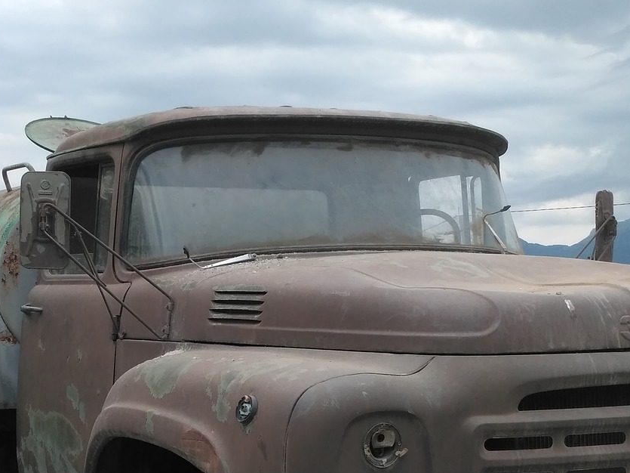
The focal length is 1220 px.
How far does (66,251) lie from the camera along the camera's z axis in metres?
4.61

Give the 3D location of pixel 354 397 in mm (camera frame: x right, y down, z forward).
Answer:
(101, 417, 3158)

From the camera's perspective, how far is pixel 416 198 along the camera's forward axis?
16.1 ft

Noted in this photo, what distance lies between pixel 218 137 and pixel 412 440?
1.88m

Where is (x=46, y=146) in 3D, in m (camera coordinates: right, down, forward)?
(-1.49, -0.50, 6.74)

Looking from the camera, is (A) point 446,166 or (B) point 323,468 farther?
(A) point 446,166

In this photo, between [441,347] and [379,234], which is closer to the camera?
[441,347]

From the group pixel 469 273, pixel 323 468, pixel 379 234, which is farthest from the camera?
pixel 379 234

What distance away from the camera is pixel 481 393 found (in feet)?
10.8

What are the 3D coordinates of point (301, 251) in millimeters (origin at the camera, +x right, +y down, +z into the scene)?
(-51, 58, 4511)

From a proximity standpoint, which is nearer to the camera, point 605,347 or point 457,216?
point 605,347

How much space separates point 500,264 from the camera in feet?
14.0

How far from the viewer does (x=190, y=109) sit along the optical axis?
485 cm

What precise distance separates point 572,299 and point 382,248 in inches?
44.0

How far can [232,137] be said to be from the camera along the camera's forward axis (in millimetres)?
4729

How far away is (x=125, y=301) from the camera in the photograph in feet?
15.1

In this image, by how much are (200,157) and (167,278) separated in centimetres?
52

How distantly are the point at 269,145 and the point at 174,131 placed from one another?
0.37 m

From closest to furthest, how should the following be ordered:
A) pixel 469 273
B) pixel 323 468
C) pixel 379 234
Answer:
pixel 323 468
pixel 469 273
pixel 379 234

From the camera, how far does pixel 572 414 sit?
340cm

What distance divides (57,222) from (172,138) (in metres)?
0.56

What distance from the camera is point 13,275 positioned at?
5.54 metres

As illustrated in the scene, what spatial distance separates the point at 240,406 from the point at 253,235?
1330 millimetres
